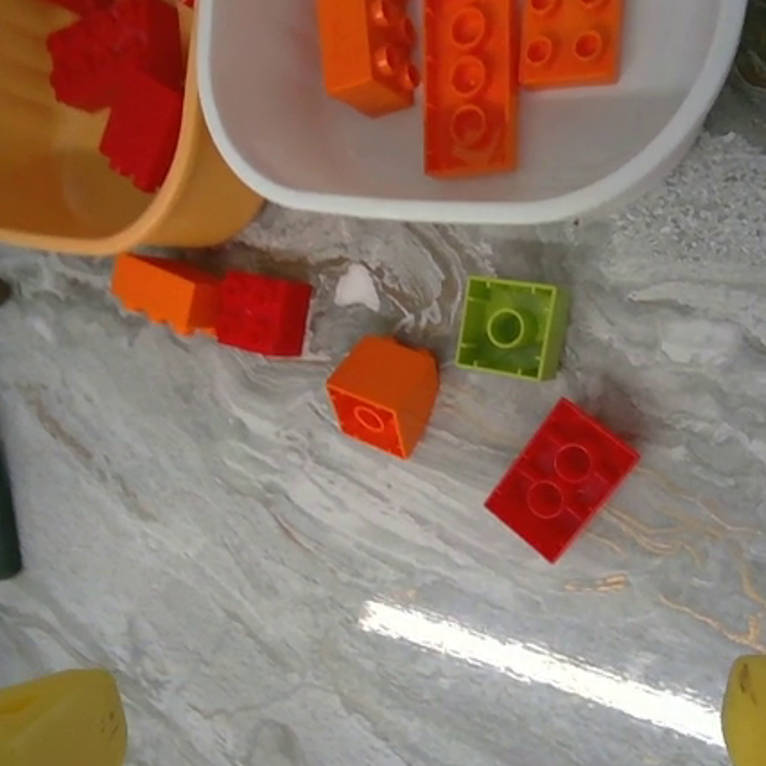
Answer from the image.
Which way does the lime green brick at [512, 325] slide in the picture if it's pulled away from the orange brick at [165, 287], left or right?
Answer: Right.
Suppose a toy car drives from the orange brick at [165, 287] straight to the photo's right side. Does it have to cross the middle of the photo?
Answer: Yes.
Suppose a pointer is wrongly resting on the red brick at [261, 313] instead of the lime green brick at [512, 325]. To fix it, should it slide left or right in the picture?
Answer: Right.
